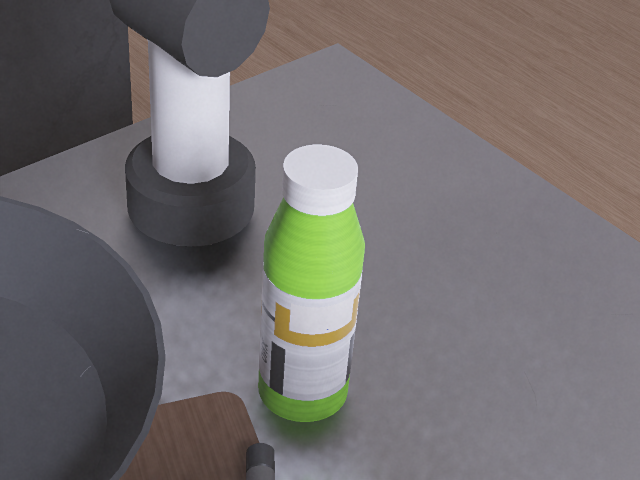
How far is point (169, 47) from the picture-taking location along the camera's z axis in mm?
538

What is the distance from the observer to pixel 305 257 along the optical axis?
467mm

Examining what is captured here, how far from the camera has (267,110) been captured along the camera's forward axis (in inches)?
28.31

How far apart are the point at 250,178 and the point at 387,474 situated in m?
0.18

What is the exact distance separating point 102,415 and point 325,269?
0.13 meters

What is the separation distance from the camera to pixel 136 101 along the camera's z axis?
6.694ft

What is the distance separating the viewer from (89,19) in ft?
3.29

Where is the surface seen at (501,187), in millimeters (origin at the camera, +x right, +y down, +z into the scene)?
(107, -31, 674)

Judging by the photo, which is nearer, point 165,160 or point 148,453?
point 148,453

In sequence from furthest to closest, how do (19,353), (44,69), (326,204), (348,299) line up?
1. (44,69)
2. (19,353)
3. (348,299)
4. (326,204)

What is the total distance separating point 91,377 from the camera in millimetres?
534

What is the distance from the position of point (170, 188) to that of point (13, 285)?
94 millimetres

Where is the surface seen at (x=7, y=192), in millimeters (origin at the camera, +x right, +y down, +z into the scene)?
(-175, -27, 642)

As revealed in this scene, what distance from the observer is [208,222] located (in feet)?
1.98

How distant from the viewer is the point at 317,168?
1.506 feet

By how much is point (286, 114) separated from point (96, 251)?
0.689 feet

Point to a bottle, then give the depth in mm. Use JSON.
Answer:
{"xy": [311, 286], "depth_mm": 474}

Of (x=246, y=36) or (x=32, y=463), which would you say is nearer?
(x=32, y=463)
